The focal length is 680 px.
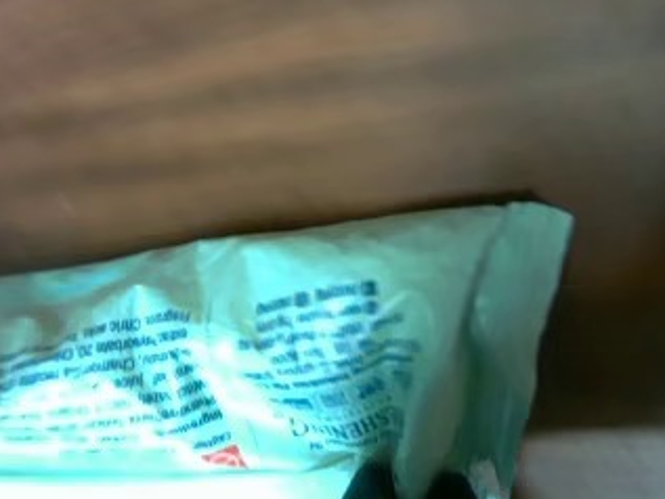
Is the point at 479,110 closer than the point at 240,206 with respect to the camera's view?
Yes

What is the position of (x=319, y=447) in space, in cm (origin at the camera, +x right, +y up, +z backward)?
(-0.2, -3.1, -10.7)

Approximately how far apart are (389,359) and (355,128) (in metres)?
0.031

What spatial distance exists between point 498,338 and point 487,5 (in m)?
0.041

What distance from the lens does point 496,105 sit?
7.9 centimetres

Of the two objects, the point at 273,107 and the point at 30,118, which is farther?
the point at 30,118

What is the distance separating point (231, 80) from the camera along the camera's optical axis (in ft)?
0.317

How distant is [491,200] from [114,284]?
0.223ft

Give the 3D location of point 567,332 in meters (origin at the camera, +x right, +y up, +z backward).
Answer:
(0.031, -0.011, -0.087)

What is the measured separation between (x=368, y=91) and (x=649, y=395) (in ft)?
0.177

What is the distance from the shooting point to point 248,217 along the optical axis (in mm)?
105

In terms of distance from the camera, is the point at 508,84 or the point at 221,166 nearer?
the point at 508,84

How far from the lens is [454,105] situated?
8.2 cm

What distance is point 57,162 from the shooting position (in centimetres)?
12.1

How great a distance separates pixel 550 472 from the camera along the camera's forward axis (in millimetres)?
97

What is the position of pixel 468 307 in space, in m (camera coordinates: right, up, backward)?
(0.018, -0.007, -0.086)

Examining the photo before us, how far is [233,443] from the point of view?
0.374 feet

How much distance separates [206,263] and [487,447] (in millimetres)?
51

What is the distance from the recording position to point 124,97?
0.353ft

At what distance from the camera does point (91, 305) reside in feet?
0.397
